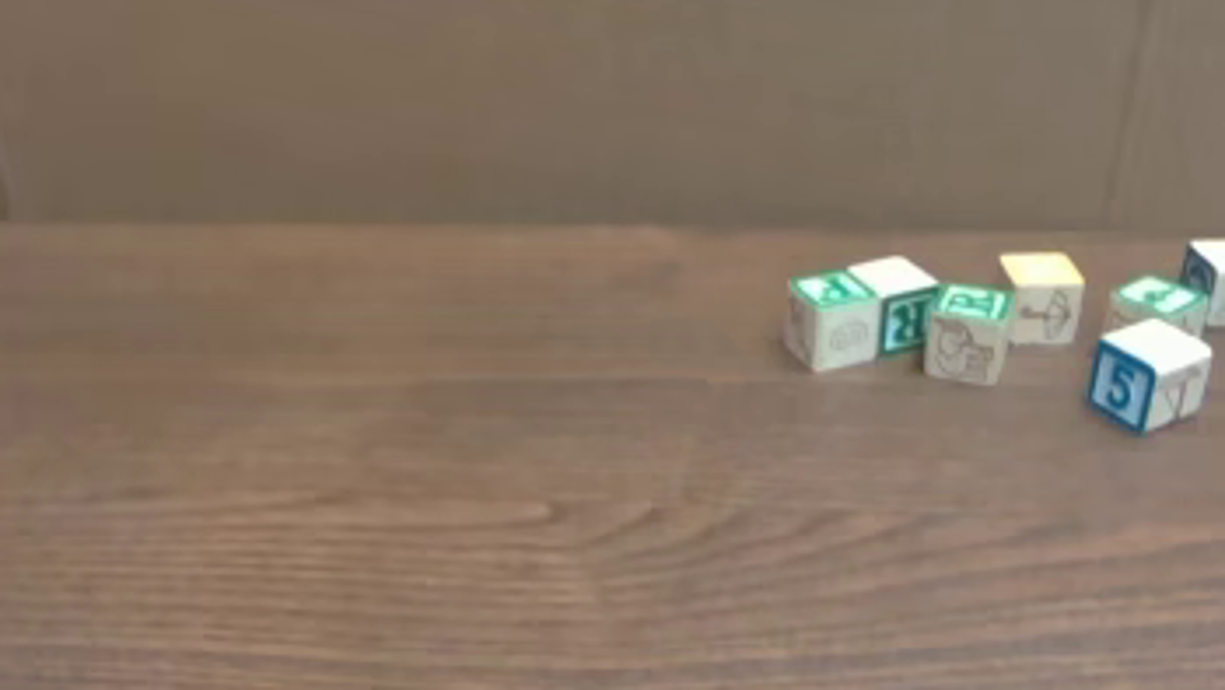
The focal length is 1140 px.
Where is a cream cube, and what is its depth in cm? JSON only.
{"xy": [1044, 274], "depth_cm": 48.0}
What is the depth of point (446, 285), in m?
0.560
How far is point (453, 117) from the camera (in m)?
0.621
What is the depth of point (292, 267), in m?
0.581
